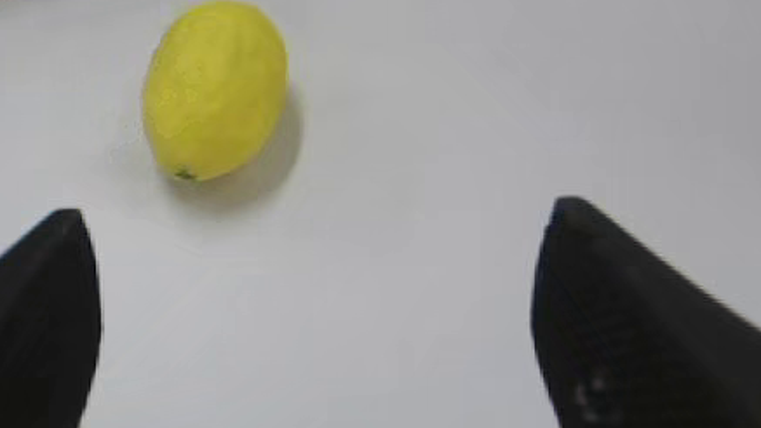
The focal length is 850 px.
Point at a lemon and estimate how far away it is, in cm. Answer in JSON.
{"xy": [218, 91], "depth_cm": 32.6}
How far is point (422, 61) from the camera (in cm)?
41.1
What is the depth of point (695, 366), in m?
0.078
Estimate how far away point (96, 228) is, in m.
0.355
